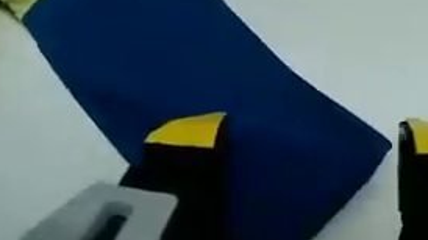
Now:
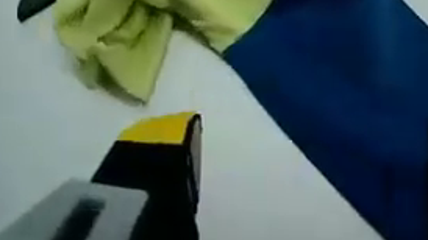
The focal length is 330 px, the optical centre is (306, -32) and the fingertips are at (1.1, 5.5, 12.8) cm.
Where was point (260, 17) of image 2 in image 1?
out of view
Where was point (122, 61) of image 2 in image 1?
out of view
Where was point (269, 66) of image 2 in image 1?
[54, 26]
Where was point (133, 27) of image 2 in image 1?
out of view
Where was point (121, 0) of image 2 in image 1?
out of view
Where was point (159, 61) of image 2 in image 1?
out of view
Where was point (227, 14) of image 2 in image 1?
out of view
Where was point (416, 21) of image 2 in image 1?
out of view
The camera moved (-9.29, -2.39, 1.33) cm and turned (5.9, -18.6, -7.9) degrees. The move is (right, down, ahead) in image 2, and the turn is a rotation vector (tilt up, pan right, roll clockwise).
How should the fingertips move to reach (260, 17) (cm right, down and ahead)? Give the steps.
Match in image 1: out of view, so can't triangulate
Estimated depth: about 24.1 cm
Right of the camera: about -3.5 cm
Down from the camera: about 3.7 cm
From the fingertips = (right, down, depth) - fingertips = (-3.5, 3.7, 24.1) - (1.1, 5.5, 12.8) = (-4.6, -1.8, 11.3) cm
Between the fingers? no
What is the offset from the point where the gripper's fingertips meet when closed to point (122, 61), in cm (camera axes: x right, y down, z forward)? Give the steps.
Match in image 1: out of view, so can't triangulate
Estimated depth: about 20.0 cm
Right of the camera: about -13.0 cm
Down from the camera: about 6.6 cm
From the fingertips = (right, down, depth) - fingertips = (-13.0, 6.6, 20.0) - (1.1, 5.5, 12.8) = (-14.1, 1.1, 7.2) cm
Between the fingers? no
